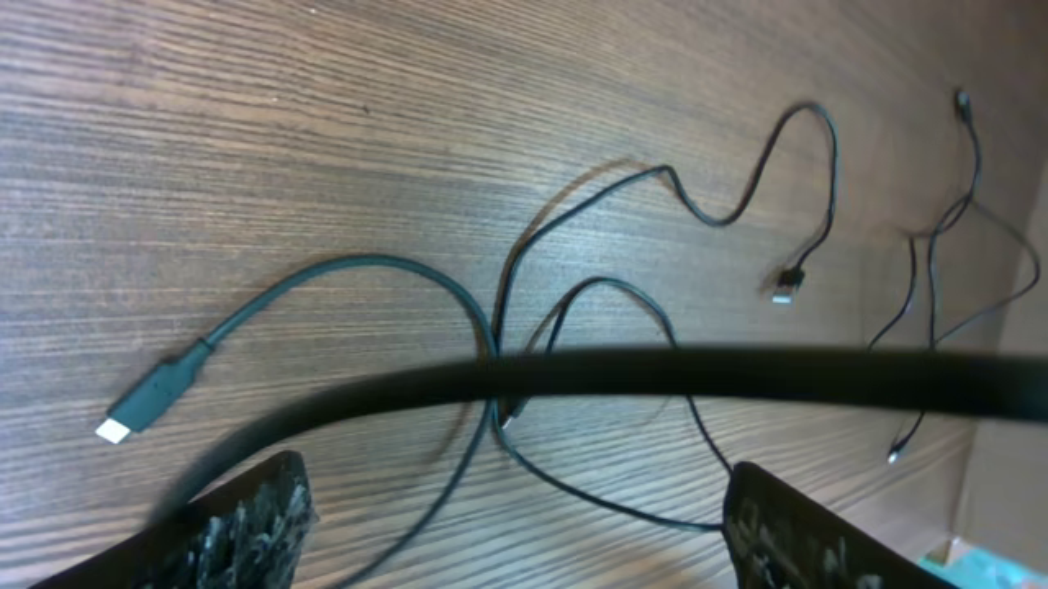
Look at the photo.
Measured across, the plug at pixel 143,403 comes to 1.2 centimeters.
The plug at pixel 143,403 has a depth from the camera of 17.0 centimeters.
